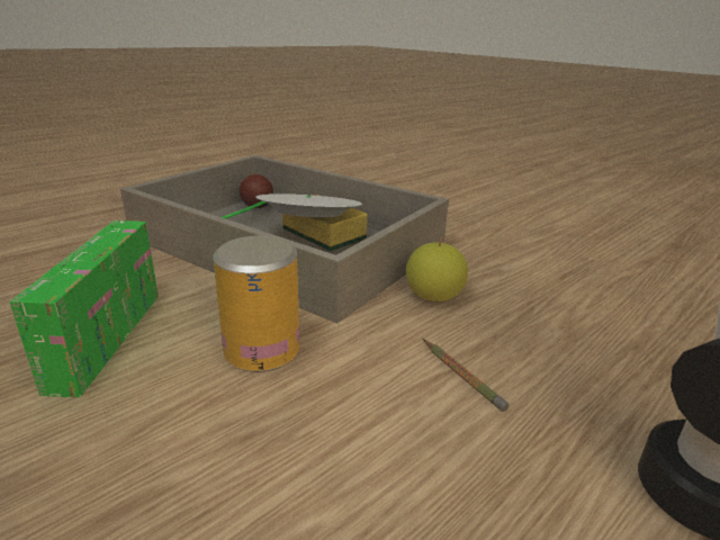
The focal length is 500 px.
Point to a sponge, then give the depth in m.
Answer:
[329,228], 0.697 m

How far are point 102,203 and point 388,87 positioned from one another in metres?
1.90

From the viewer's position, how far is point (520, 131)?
157.6 centimetres

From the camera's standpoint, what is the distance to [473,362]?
1.619 ft

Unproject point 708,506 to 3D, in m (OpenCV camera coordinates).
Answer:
(0.221, 0.150, 0.320)

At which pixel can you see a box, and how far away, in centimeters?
(86, 308), 43.4 centimeters

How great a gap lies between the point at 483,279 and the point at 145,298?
408mm

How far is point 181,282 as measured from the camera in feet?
2.04

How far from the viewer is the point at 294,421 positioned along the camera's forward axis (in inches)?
16.32

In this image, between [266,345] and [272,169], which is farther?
[272,169]

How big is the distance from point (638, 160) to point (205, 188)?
1.07 m

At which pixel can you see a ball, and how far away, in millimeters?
(254, 189), 819 millimeters

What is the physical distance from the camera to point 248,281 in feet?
1.39

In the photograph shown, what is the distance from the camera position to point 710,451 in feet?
1.07

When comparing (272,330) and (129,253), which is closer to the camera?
(272,330)

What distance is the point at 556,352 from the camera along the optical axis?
1.685 ft

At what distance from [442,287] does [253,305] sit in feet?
0.74

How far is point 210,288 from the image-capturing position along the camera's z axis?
2.001 ft

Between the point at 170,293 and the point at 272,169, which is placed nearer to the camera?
the point at 170,293

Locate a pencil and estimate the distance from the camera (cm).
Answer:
[468, 377], 46.1 cm

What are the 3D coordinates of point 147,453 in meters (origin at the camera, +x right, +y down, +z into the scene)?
(-0.159, 0.138, 0.379)
